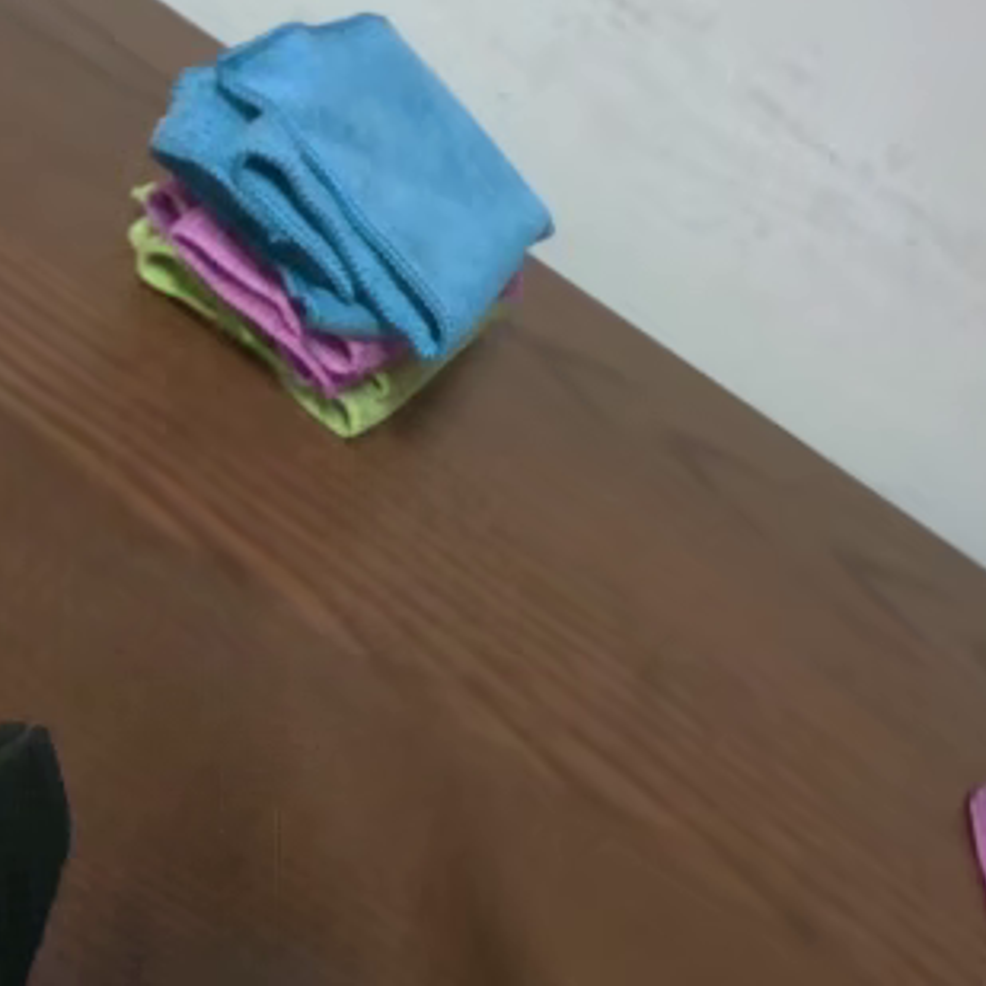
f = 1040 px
The blue cloth is approximately 12.7 centimeters in width.
Measured from the camera, the blue cloth is 35.7 centimeters away.
